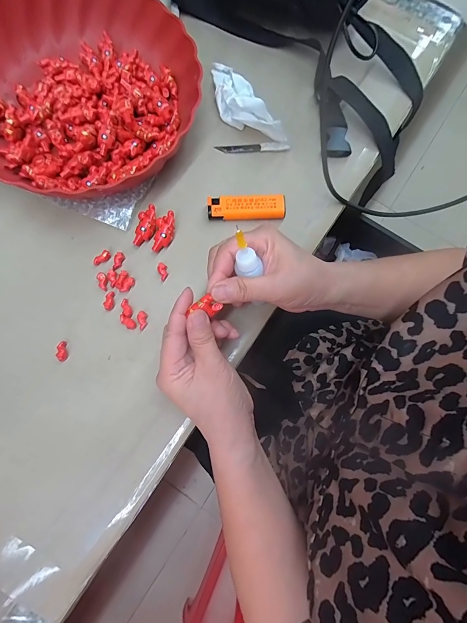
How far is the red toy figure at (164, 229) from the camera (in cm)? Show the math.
Edges: (168, 210), (160, 252)
True size ≈ 4.2 cm
Size in the image = sqrt((168 - 160)^2 + (252 - 210)^2) = 43 px
Focal length ≈ 310 px
Depth = focal length * true size / size in the image = 310 * 4.2 / 43 = 30.3 cm
